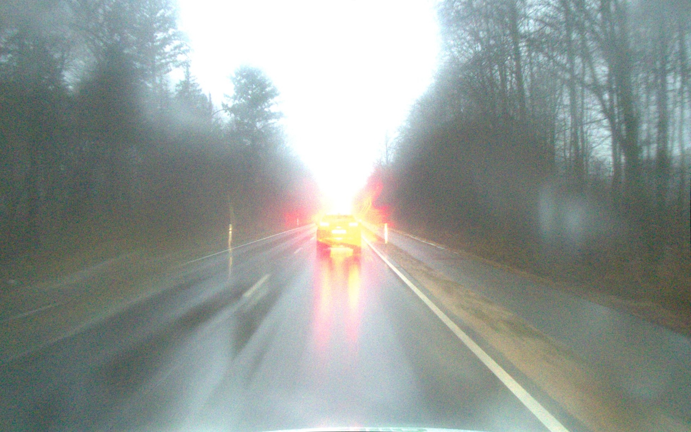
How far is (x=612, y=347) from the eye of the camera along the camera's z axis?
7481 millimetres

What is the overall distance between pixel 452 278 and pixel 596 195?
9357 millimetres

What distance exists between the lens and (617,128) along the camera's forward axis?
859 inches

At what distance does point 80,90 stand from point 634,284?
19578 millimetres

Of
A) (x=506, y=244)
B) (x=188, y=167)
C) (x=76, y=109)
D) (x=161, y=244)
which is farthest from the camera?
(x=188, y=167)

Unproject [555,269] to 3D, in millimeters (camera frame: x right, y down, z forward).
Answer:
(8129, 2152, 23167)

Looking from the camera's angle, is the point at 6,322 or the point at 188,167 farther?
the point at 188,167

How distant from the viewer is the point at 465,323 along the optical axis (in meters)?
8.14

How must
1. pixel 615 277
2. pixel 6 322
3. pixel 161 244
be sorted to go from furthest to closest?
pixel 161 244 > pixel 615 277 > pixel 6 322

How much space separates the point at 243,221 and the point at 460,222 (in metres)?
19.1

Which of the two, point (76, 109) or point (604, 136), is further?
point (76, 109)

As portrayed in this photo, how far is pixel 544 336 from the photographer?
777 centimetres

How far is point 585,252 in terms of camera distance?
22694 millimetres

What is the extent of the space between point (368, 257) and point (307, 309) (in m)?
12.3

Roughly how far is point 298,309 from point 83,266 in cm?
1680

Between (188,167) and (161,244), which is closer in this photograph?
(161,244)

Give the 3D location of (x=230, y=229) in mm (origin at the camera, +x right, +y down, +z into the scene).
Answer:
(-6663, 880, 32151)

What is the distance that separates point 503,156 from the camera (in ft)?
137

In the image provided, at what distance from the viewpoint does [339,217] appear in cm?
2173

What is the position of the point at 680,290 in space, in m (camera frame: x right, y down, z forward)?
(10.18, 2.31, 17.94)

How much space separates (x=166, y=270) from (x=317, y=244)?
6256 millimetres

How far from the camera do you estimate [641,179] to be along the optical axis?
2124 cm

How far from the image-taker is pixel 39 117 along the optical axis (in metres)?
23.0
